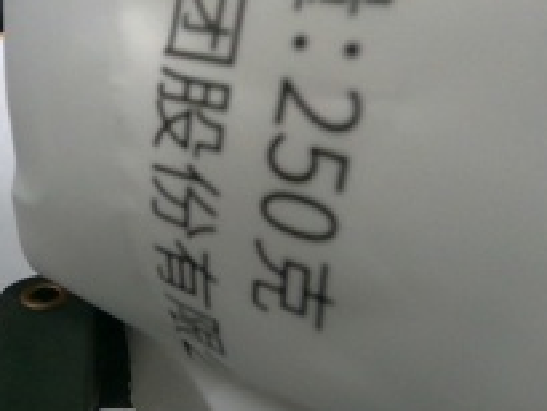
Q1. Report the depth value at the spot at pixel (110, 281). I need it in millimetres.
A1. 76

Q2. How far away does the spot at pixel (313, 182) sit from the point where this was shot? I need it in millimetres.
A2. 55

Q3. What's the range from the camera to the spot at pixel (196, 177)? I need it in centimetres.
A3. 6.0

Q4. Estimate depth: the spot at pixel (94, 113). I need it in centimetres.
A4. 6.4

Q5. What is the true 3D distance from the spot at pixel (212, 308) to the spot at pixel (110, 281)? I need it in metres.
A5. 0.017

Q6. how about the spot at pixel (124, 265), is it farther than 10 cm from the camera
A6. No.

